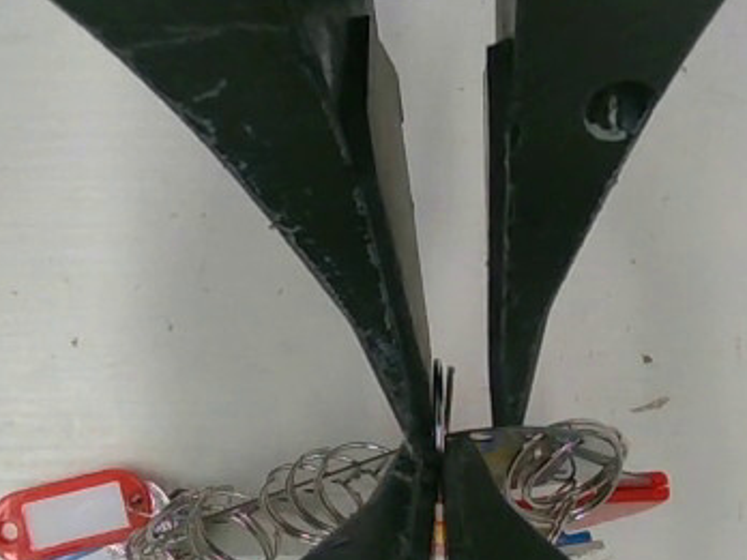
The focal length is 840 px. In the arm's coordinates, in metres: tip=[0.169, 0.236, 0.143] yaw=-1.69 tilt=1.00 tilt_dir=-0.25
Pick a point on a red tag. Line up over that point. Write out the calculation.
Red tag: at (86, 511)
Spot straight below the gripper: (369, 451)
Error right in the image ≈ -0.086 m
Error up in the image ≈ -0.018 m
Image right, in the arm's axes = (cos(yaw), sin(yaw)) = (cos(-1.69), sin(-1.69)) = (-0.119, -0.993)
Image up, in the arm's axes = (-sin(yaw), cos(yaw)) = (0.993, -0.119)
Move = error right × image right + error up × image up = -0.086 × (-0.119, -0.993) + (-0.018) × (0.993, -0.119) = (-0.008, 0.088) m
Target = tip + move = (0.169, 0.236) + (-0.008, 0.088) = (0.161, 0.324) m
Length of the move = √((-0.008)² + 0.088²) = 0.088 m
Lined up to begin with (within 0.02 m)? 0.088 ≥ 0.02, so no
